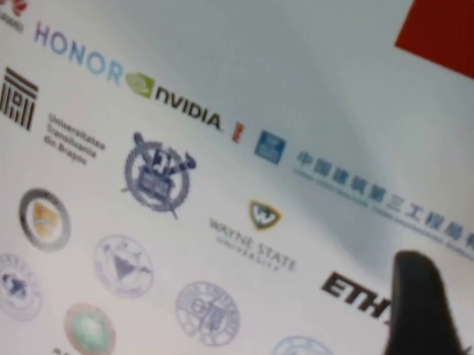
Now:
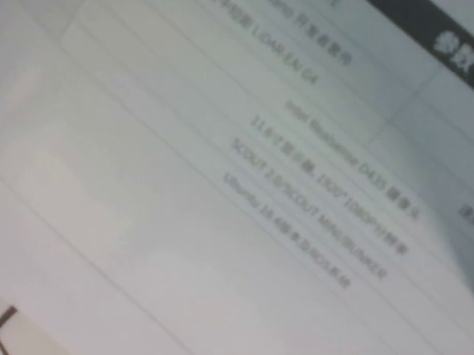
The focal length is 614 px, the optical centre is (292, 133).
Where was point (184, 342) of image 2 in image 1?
out of view
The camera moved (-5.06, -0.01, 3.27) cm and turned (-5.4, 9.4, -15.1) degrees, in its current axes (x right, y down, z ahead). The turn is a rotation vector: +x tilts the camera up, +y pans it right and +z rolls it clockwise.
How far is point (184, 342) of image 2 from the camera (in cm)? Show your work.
Match in image 1: out of view, so can't triangulate
Depth by eye ≈ 15.0 cm
